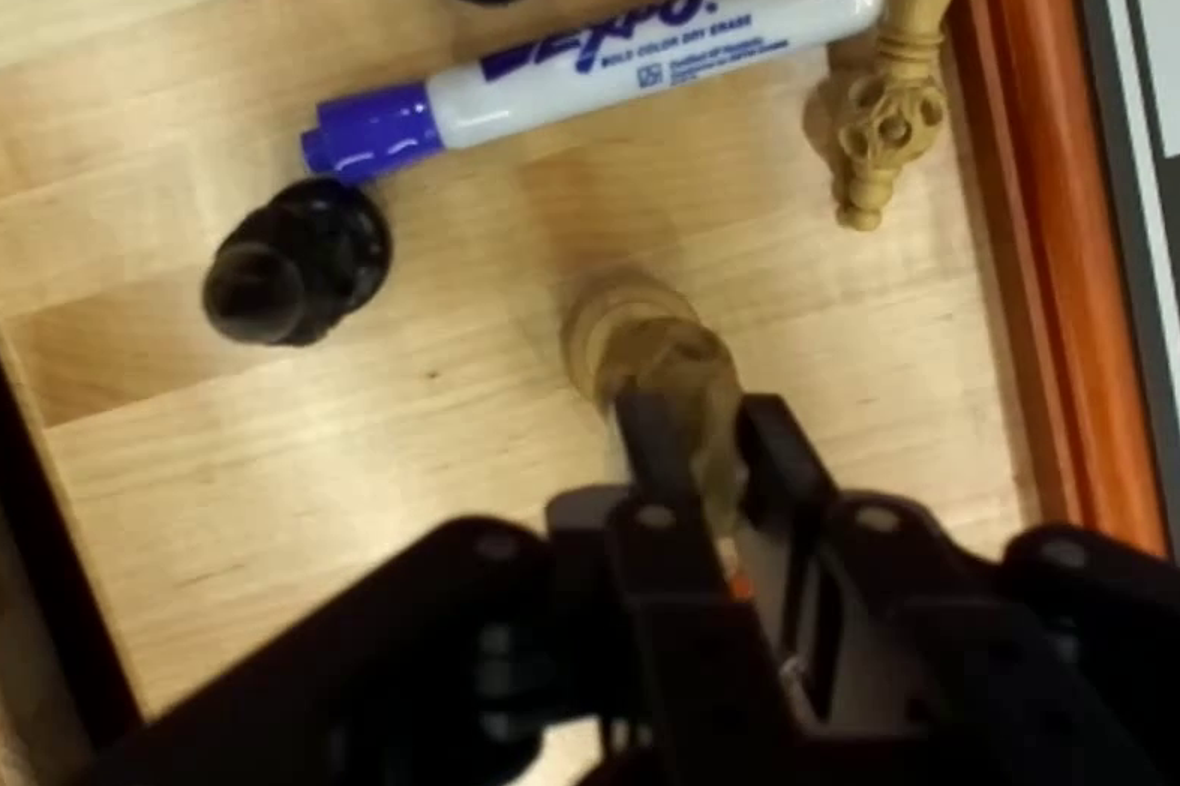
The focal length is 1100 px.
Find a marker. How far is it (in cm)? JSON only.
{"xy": [798, 3], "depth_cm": 21.8}
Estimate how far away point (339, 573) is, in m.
0.27
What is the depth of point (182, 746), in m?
0.09
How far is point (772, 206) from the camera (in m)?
0.24
